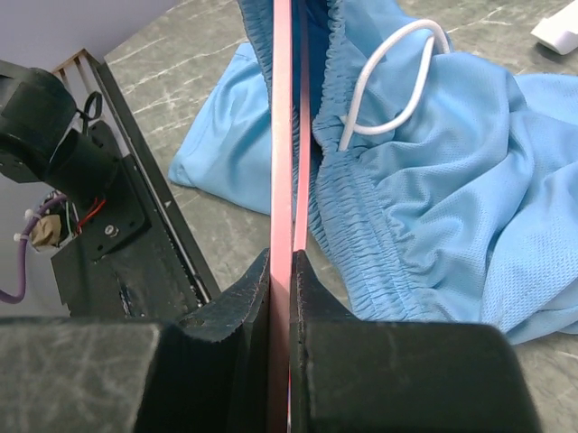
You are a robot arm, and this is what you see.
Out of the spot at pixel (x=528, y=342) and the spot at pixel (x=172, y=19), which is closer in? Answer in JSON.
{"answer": "spot at pixel (x=528, y=342)"}
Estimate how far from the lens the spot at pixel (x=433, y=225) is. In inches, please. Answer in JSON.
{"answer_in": 9.4}
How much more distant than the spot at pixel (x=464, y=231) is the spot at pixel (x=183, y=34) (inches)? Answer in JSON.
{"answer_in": 11.3}
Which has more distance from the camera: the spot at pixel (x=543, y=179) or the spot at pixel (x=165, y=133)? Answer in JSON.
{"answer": "spot at pixel (x=165, y=133)"}
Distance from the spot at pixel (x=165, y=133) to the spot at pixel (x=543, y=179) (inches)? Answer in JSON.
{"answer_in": 14.9}
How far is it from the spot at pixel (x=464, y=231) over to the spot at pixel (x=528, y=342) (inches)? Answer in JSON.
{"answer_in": 3.2}
